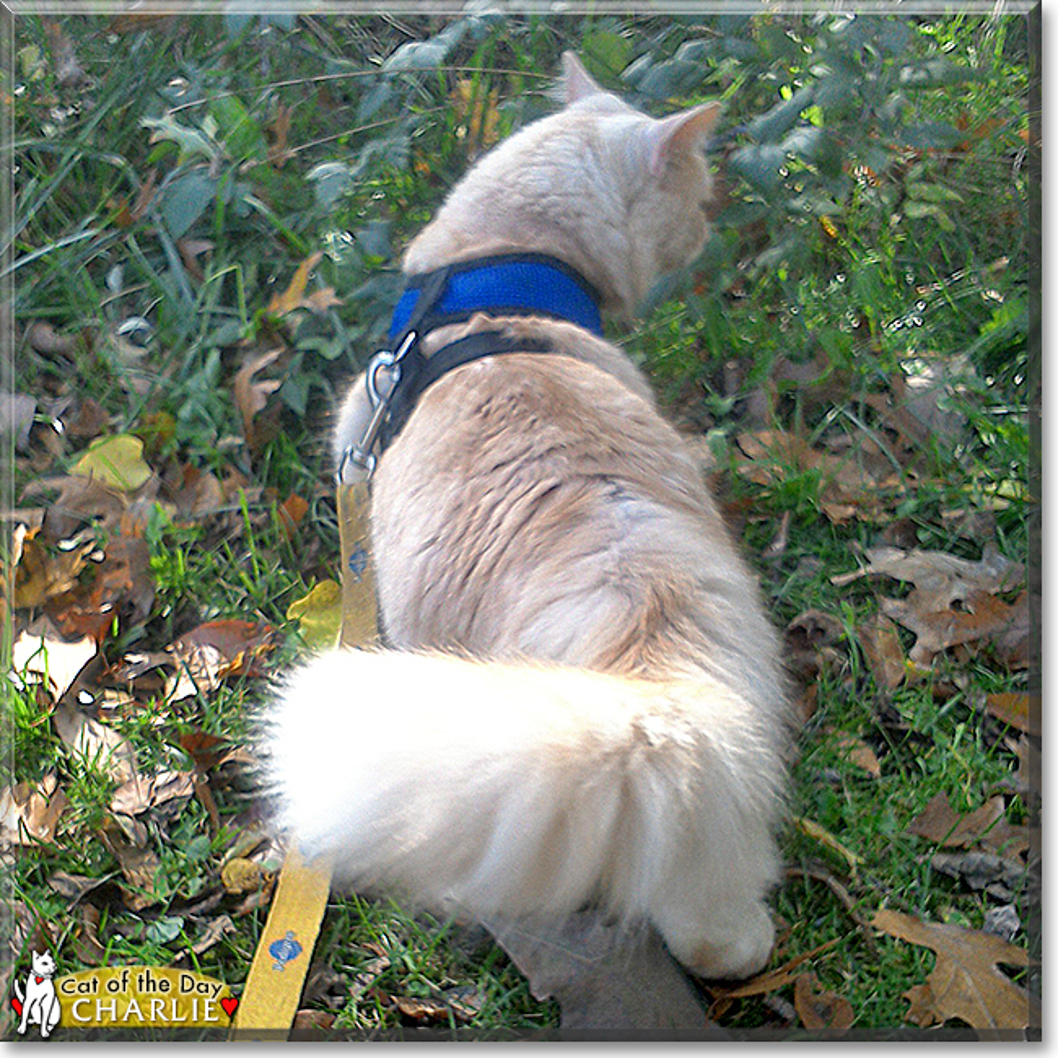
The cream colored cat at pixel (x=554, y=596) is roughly 180mm across.
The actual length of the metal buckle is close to 80mm.
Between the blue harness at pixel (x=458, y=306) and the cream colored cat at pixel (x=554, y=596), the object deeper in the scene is the blue harness.
